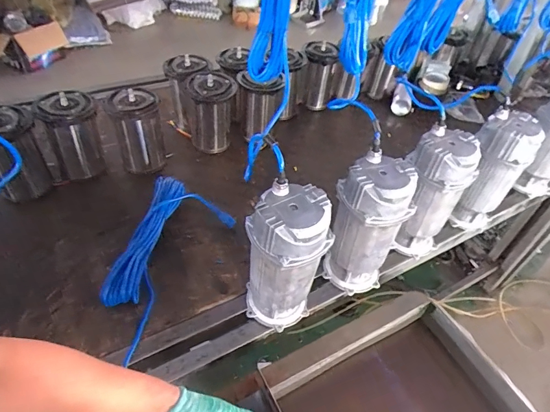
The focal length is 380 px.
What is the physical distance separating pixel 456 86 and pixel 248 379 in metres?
1.397

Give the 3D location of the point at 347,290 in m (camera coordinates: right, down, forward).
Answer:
(0.164, 0.191, 0.868)

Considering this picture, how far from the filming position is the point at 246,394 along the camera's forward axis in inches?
26.89

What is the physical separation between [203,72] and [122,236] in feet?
1.765

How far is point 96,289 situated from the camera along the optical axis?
2.650ft

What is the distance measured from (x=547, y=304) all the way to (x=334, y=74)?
1.731 metres

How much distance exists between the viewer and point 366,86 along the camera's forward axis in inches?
59.20

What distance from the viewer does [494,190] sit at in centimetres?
94.1

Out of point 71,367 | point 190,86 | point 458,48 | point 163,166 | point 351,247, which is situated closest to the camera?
point 71,367

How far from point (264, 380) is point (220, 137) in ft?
2.382

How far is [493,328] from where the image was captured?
1954 millimetres

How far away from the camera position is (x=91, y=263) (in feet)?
2.800

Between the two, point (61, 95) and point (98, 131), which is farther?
point (98, 131)

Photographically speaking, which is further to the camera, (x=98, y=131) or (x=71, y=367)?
(x=98, y=131)

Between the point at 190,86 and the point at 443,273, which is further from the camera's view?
the point at 443,273

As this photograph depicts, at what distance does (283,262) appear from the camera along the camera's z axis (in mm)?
612

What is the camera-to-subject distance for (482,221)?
1054 millimetres

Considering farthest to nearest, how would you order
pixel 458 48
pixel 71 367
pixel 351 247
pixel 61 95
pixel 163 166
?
pixel 458 48
pixel 163 166
pixel 61 95
pixel 351 247
pixel 71 367

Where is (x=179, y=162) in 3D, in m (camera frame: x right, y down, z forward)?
(-0.296, -0.133, 1.186)

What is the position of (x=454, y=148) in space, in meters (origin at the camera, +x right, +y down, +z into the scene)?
(0.366, -0.117, 0.782)

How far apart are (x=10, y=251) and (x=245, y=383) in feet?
2.117

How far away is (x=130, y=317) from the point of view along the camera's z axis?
0.759m

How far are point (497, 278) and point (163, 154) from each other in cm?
164.6
